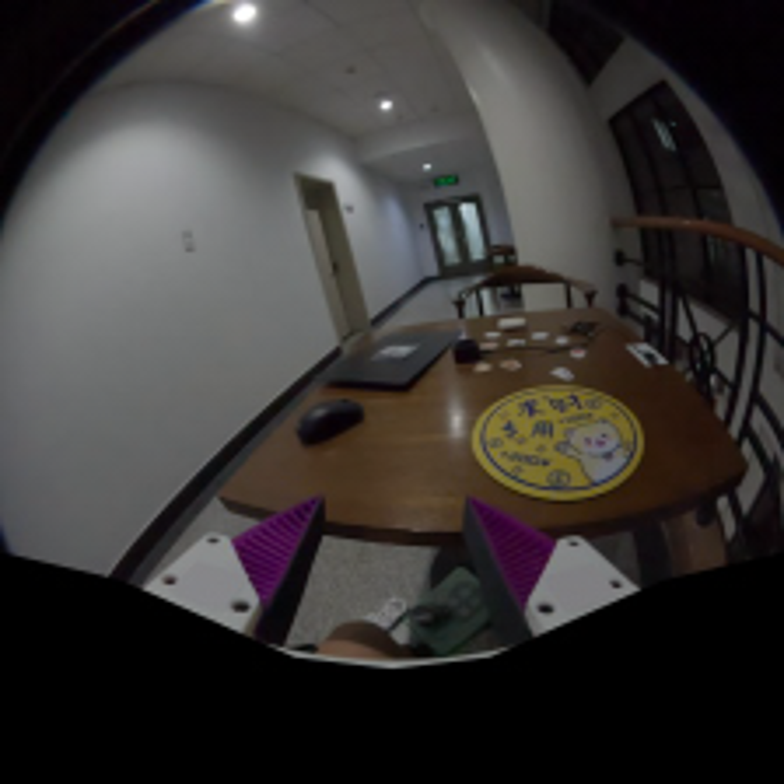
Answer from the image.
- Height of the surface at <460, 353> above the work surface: 0.6 inches
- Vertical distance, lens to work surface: 9.1 inches
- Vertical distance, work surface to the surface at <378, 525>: 0.0 inches
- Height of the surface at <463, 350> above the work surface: 0.8 inches
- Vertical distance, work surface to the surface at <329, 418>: 1.0 inches
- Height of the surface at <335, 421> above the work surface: 0.7 inches
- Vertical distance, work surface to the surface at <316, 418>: 1.2 inches
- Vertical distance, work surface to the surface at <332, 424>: 0.6 inches
